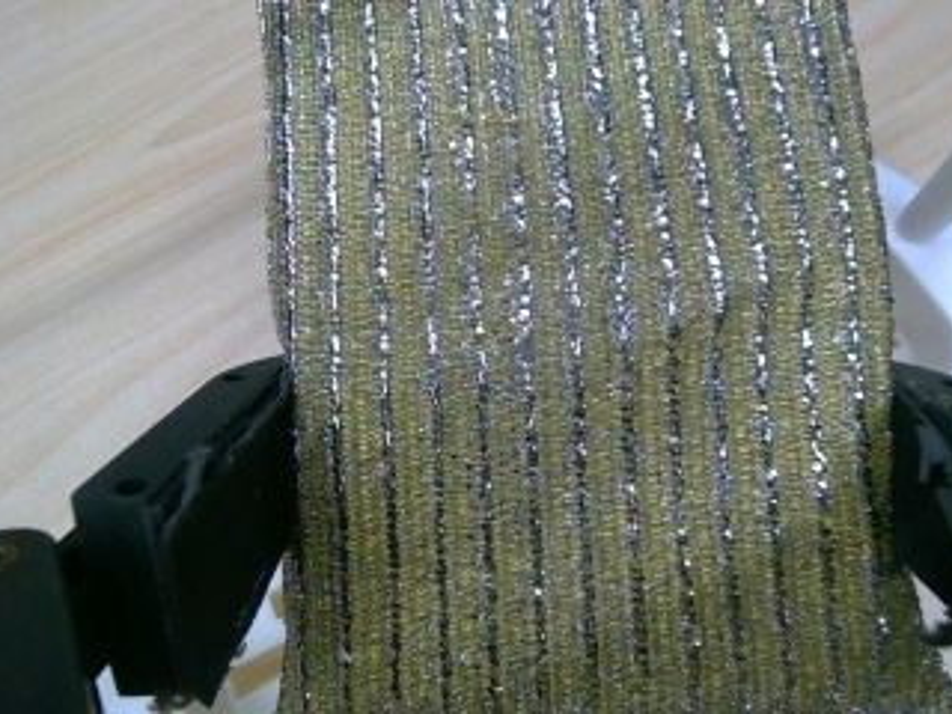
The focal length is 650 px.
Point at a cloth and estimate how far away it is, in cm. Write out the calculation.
Pixel: (581, 287)
Edges: (294, 365), (889, 346)
Size in the image = √((889 - 294)² + (365 - 346)²) = 595 px
True size ≈ 7.5 cm
Distance from the camera = focal length × true size / size in the image = 650 × 7.5 / 595 = 8.2 cm
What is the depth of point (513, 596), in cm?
7.9
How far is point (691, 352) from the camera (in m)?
0.08
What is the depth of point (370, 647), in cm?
7.8
